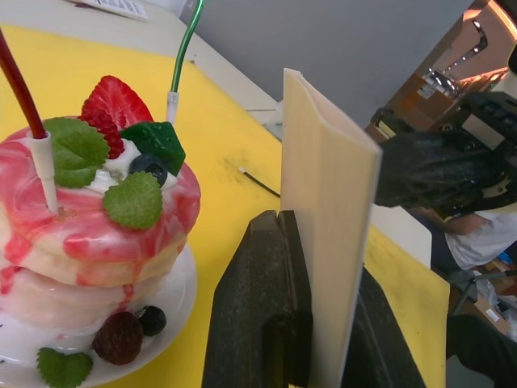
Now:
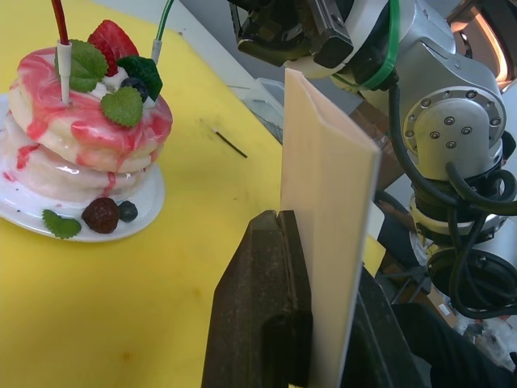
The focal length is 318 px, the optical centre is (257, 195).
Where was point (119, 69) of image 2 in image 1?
[125, 144]
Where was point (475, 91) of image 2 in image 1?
out of view
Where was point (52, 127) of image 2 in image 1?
[39, 246]
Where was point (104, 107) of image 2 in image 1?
[109, 207]
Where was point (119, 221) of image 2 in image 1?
[144, 338]
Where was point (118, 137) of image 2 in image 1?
[131, 245]
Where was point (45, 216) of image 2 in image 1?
[41, 361]
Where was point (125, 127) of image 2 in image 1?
[140, 229]
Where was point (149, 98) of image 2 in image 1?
[169, 176]
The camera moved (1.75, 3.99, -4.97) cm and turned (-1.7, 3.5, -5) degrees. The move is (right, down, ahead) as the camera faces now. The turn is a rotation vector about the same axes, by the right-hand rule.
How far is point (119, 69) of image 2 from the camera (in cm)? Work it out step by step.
Match in image 1: (125, 144)
Lens distortion: small
Corrected for the turn = (125, 144) rotated by (1.7, -3.5, 5) degrees = (106, 120)
Shift in y = 120 - 69 = 51 px
Pixels from centre = 120 - 195 = -75 px
Depth = (focal length * move down - pixels from centre * move ahead) / shift = (318 * 3.99 - (-75) * (-4.97)) / 51 = (1268.82 - 372.75) / 51 = 896.07 / 51 = 17.6 cm
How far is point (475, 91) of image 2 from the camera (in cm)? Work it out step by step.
Match in image 1: out of view, so can't triangulate
Depth by eye ≈ 17.6 cm
